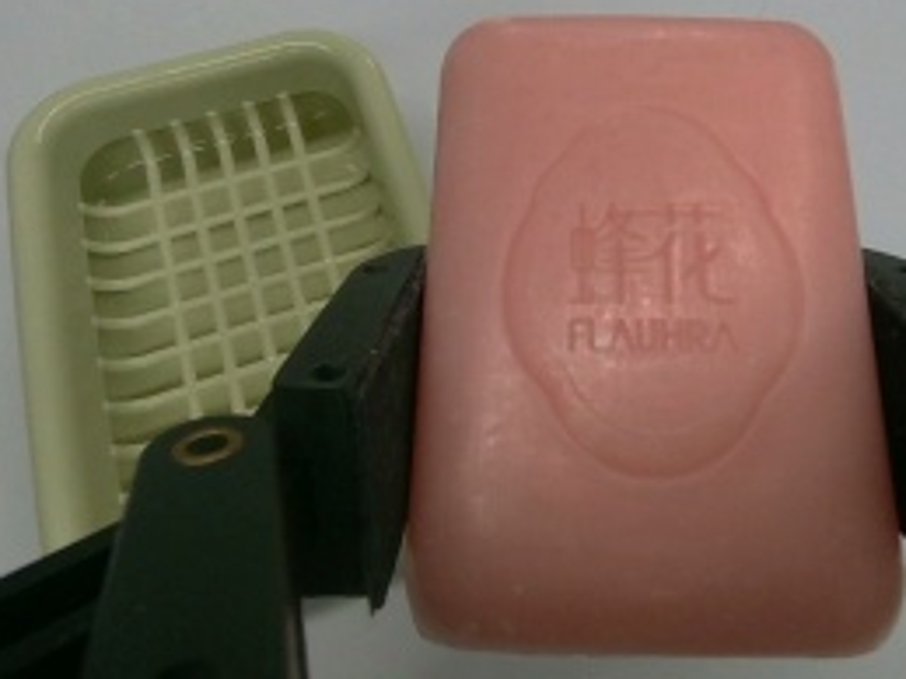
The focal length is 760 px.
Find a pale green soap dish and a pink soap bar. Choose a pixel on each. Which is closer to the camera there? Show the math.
Pale green soap dish: pixel (215, 180), depth ≈ 18.3 cm
Pink soap bar: pixel (652, 512), depth ≈ 7.6 cm
Compare the depths: 7.6 < 18.3
Answer: pink soap bar
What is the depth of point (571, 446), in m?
0.078
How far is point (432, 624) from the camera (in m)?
0.077
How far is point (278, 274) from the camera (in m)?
0.173
